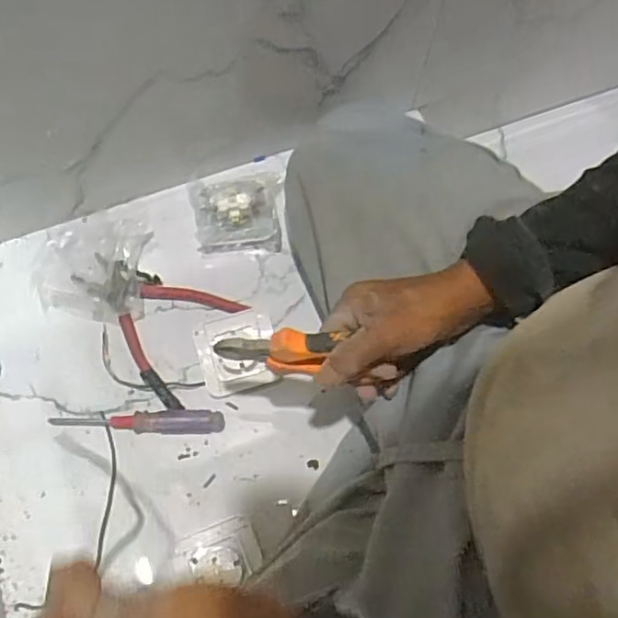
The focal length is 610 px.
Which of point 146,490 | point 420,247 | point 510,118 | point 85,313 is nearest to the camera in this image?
point 420,247

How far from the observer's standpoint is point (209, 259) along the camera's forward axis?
68.4 cm

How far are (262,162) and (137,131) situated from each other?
0.547 ft

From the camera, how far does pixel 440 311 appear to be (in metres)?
0.45

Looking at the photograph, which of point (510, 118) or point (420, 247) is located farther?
point (510, 118)

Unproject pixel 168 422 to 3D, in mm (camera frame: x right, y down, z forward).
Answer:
(-138, 112, 602)

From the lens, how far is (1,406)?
61.2cm

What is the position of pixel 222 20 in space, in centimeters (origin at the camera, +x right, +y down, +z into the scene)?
(-7.6, -25.1, 53.2)

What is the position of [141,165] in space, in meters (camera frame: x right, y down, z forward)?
(-0.181, -0.154, 0.658)

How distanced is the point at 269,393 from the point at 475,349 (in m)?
0.23

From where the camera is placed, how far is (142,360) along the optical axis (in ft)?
2.03

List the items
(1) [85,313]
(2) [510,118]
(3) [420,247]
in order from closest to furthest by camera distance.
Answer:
(3) [420,247], (1) [85,313], (2) [510,118]

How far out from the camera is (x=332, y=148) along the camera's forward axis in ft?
1.87

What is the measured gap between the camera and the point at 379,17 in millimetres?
605

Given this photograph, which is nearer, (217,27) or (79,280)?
(217,27)

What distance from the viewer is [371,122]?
59.7 centimetres

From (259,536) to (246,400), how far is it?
0.431 feet

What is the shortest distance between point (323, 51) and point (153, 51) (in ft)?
0.56

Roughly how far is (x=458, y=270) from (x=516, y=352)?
8.3 centimetres

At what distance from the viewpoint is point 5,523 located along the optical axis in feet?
1.87

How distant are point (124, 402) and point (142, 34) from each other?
346 mm

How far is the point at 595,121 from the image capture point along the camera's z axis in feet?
2.99

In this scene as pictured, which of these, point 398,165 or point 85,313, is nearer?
point 398,165
